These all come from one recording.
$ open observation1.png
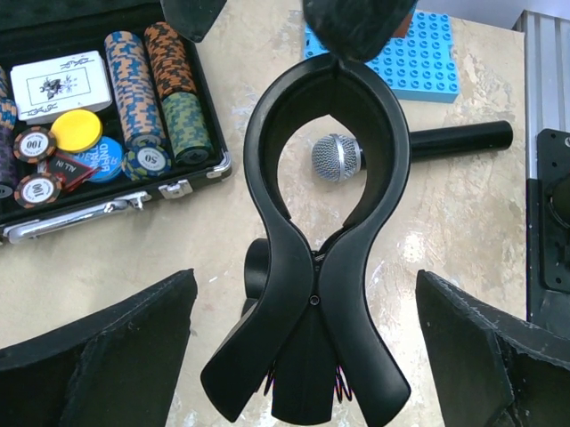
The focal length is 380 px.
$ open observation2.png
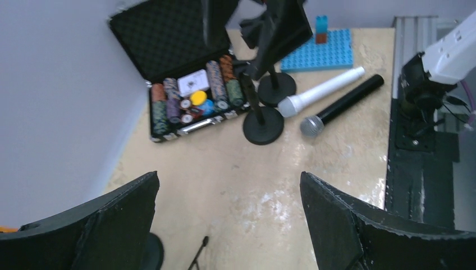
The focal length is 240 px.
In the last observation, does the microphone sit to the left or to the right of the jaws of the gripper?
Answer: Right
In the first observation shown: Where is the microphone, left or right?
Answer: Right
